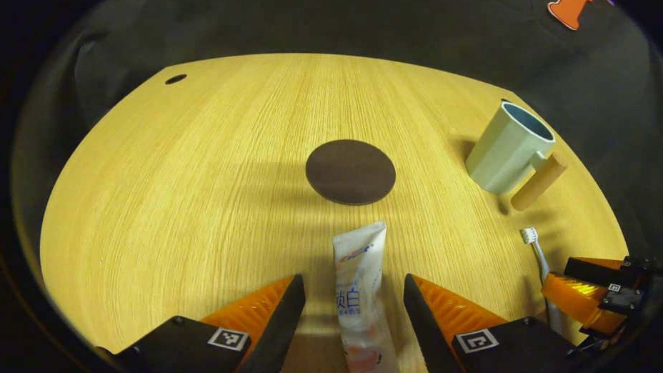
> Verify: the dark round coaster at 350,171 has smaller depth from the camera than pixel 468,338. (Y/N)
N.
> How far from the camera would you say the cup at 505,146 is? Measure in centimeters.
It's roughly 17.2 cm from the lens.
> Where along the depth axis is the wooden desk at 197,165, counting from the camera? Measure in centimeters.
The wooden desk at 197,165 sits about 20.5 cm away.
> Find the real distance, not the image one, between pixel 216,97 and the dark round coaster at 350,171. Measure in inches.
About 9.9 in.
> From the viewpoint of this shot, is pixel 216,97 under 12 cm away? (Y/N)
N.
